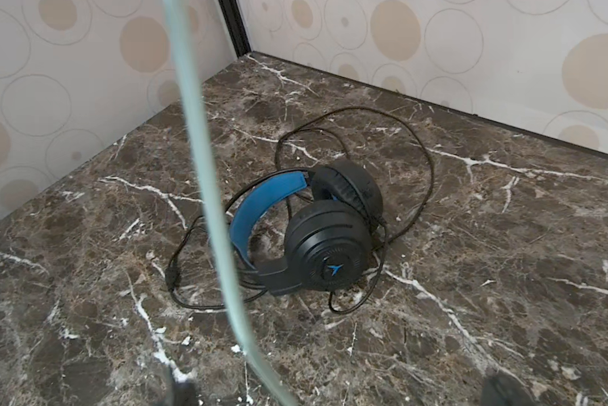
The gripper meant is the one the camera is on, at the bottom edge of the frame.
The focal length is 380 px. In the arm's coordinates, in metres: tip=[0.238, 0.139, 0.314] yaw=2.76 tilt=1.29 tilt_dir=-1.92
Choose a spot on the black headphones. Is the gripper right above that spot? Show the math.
Black headphones: at (324, 237)
Where the gripper would land: below the image
Gap right in the image ≈ -0.041 m
Gap up in the image ≈ 0.217 m
Image right, in the arm's axes = (cos(yaw), sin(yaw)) = (cos(2.76), sin(2.76)) = (-0.928, 0.372)
Image up, in the arm's axes = (-sin(yaw), cos(yaw)) = (-0.372, -0.928)
Move = gap right × image right + gap up × image up = -0.041 × (-0.928, 0.372) + 0.217 × (-0.372, -0.928) = (-0.043, -0.217) m
New position = tip + move = (0.238, 0.139) + (-0.043, -0.217) = (0.195, -0.078) m
Length of the move = √((-0.043)² + (-0.217)²) = 0.221 m
Lined up (within 0.02 m)? 0.221 ≥ 0.02, so no
